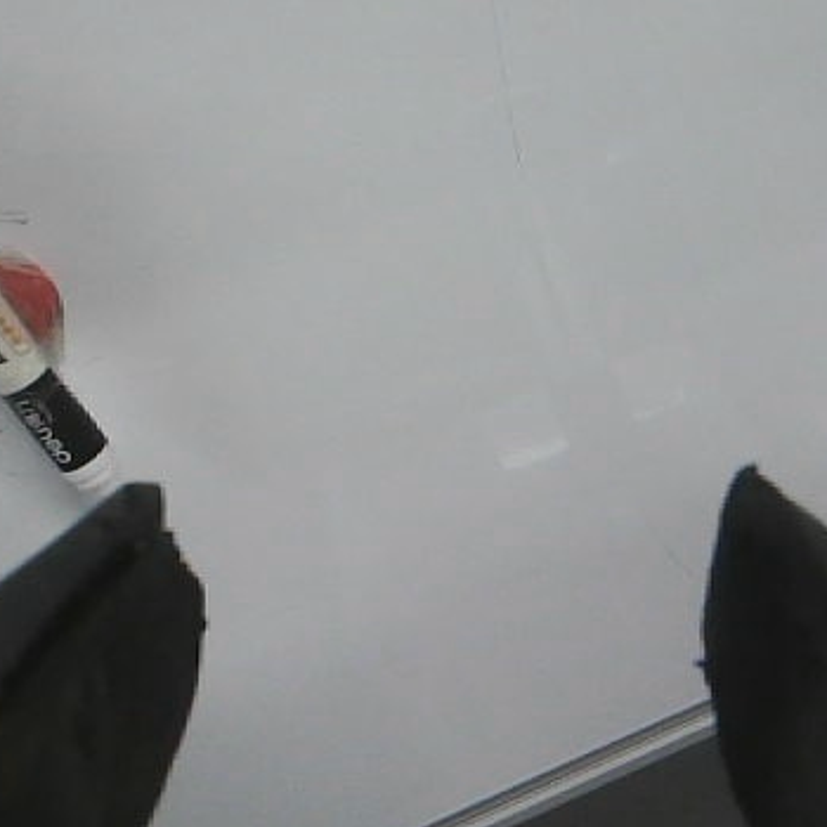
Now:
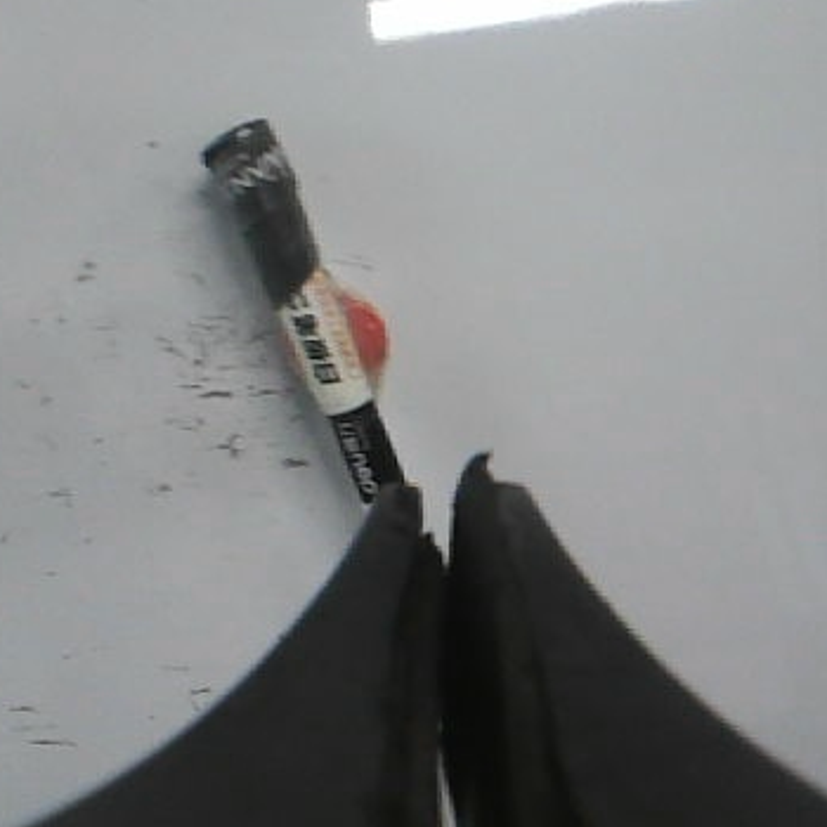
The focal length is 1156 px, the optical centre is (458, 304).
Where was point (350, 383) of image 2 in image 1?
[19, 360]
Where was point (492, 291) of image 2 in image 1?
[168, 227]
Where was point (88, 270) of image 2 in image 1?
out of view
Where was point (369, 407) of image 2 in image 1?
[47, 377]
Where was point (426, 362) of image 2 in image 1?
[109, 310]
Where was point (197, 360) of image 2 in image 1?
out of view
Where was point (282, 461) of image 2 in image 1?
out of view
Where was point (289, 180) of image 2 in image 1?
out of view
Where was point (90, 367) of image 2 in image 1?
out of view
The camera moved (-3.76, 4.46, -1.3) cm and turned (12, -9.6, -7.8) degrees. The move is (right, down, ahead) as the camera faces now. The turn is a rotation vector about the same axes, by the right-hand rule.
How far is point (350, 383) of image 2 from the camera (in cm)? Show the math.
In image 1: (19, 360)
Lens distortion: small
Without the rotation = (19, 360) rotated by (-12, 9.6, 7.8) degrees = (201, 553)
Disparity in y = 553 - 383 = 170 px
Pixels from centre = 553 - 304 = 249 px
Depth = (focal length * move down - pixels from centre * move ahead) / disparity = (1156 * 4.46 - 249 * (-1.3)) / 170 = (5155.76 - (-323.7)) / 170 = 5479.46 / 170 = 32.2 cm
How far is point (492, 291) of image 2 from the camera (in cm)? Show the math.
In image 1: (168, 227)
Lens distortion: small
Without the rotation = (168, 227) rotated by (-12, 9.6, 7.8) degrees = (363, 444)
Disparity in y = 444 - 291 = 153 px
Pixels from centre = 444 - 304 = 140 px
Depth = (focal length * move down - pixels from centre * move ahead) / disparity = (1156 * 4.46 - 140 * (-1.3)) / 153 = (5155.76 - (-182)) / 153 = 5337.76 / 153 = 34.9 cm
